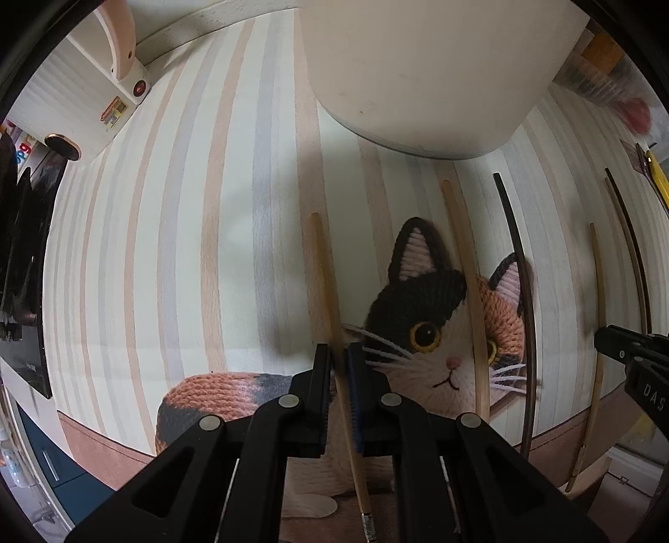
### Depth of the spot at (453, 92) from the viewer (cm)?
Close to 8.0 cm.

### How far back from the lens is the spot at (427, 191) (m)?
Estimated at 0.138 m.

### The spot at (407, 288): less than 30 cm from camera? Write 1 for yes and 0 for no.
1

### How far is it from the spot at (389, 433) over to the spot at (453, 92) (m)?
Straight line: 0.135 m.

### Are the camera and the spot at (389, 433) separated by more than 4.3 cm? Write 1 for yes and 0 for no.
1

